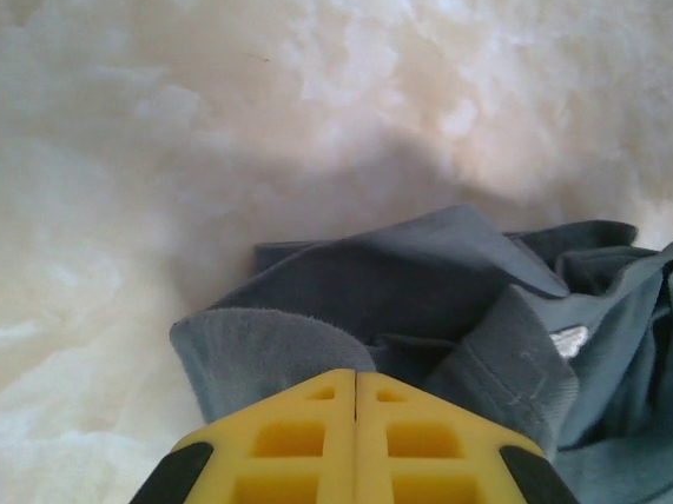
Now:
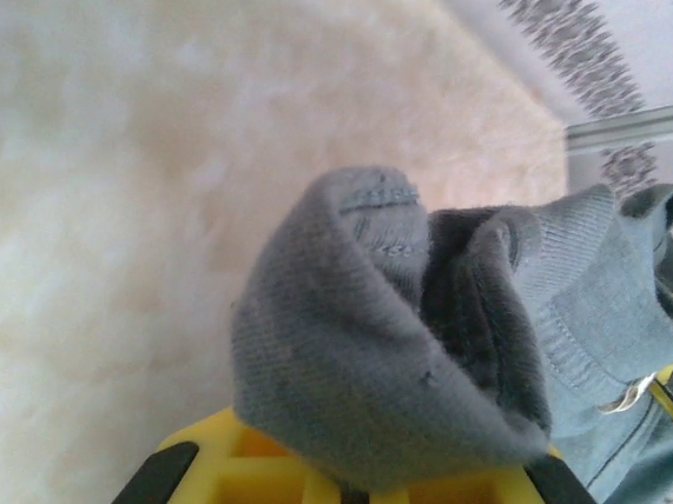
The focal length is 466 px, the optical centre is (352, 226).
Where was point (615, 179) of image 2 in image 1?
out of view
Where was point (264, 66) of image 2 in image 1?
[511, 14]
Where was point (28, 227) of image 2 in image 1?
[317, 157]
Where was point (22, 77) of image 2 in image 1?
[318, 21]
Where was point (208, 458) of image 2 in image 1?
on the gripper
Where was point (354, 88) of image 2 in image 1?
[597, 40]
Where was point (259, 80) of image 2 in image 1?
[507, 29]
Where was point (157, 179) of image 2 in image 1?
[416, 122]
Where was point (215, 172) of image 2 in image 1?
[464, 120]
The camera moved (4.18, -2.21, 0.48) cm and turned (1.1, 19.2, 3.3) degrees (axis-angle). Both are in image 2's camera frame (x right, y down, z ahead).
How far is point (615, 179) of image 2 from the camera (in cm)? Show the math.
Match in image 1: out of view, so can't triangulate
Depth ~ 71.2 cm
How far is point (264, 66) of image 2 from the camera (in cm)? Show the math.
Match in image 1: (511, 14)
Lens distortion: small
With the camera's turn undone = (511, 14) rotated by (-1.1, -19.2, -3.3) degrees = (337, 31)
Shift in x = 337 - 264 = 73 px
Pixels from centre = 337 - 352 = -15 px
Depth = (focal length * move right - pixels from centre * move ahead) / shift = (466 * 4.18 - (-15) * 0.48) / 73 = (1947.88 - (-7.2)) / 73 = 1955.08 / 73 = 26.8 cm
